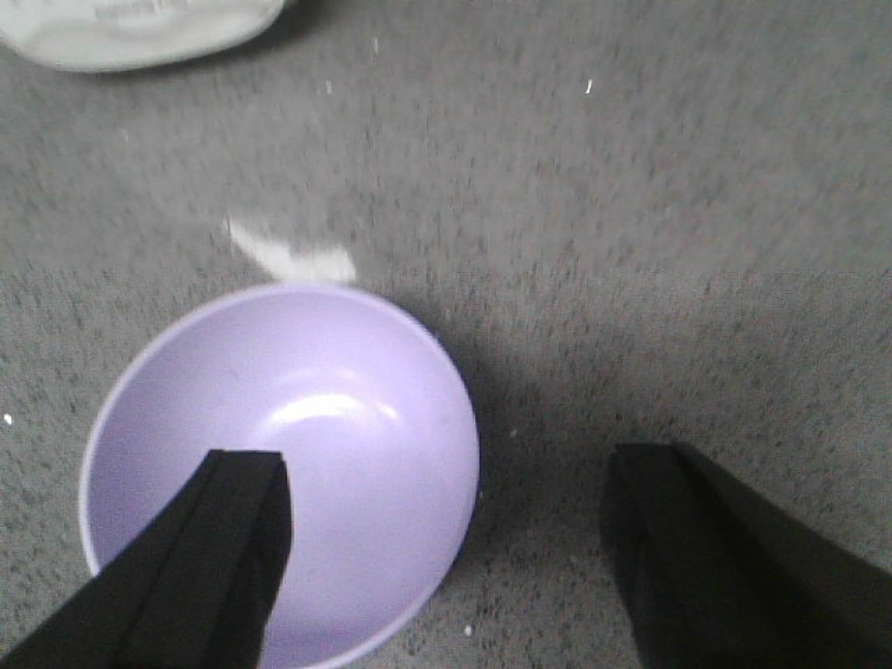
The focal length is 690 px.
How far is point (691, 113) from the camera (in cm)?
35.8
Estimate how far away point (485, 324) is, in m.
0.317
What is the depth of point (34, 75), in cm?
40.8
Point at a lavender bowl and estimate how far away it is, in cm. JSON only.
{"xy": [321, 375], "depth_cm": 28.2}
